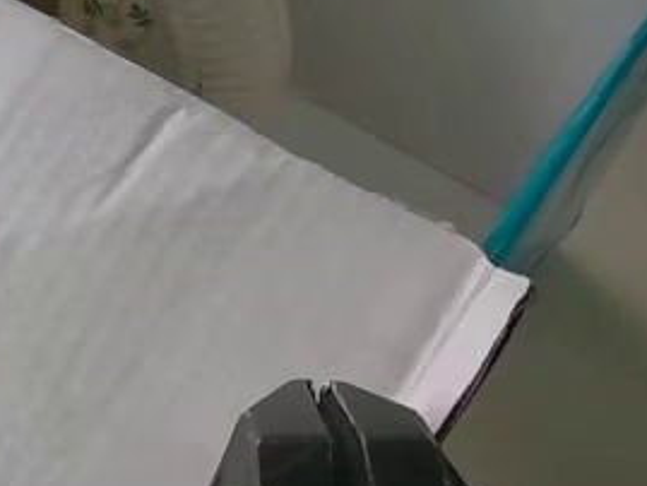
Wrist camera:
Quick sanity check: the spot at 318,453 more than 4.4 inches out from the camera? No.
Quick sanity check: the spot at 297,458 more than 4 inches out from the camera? No.
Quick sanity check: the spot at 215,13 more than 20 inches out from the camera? No.
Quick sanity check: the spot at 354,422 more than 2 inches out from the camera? Yes.
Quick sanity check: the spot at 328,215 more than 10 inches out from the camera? No.
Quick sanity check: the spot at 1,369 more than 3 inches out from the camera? Yes.
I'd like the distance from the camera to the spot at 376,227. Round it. The photo places the spot at 376,227 at a depth of 5 inches.
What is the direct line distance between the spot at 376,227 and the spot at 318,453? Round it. The real-world distance between the spot at 376,227 and the spot at 318,453 is approximately 2 inches.
